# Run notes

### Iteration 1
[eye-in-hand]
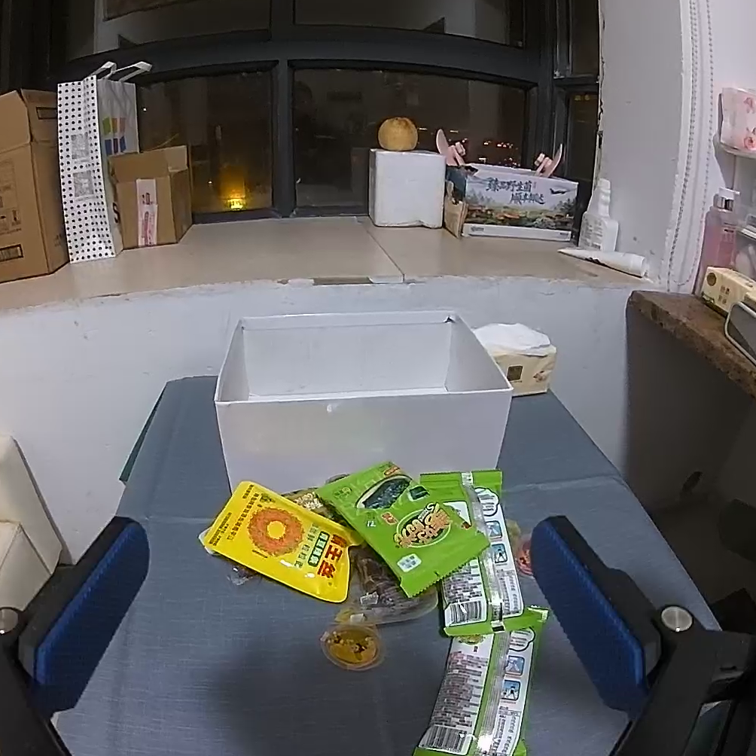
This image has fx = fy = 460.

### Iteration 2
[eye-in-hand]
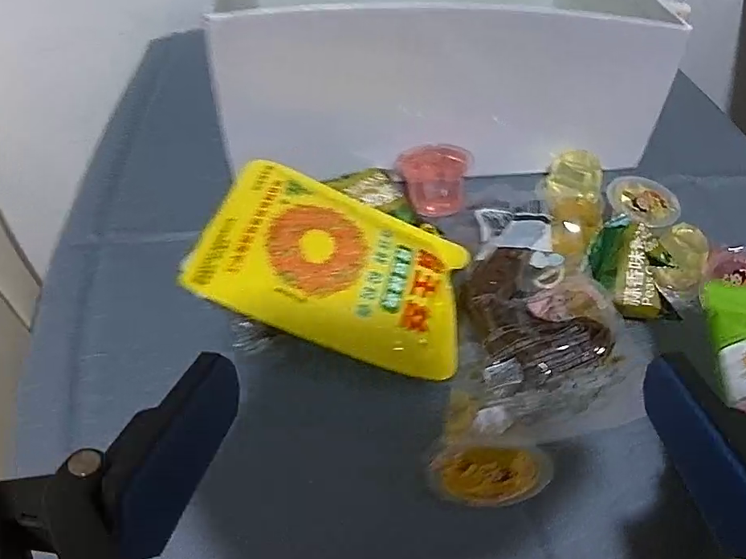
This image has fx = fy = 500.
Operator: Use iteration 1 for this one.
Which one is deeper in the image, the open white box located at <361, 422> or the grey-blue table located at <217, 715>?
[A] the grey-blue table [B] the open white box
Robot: [B]
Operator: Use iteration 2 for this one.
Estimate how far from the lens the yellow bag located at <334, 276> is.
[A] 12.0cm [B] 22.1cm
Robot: [B]
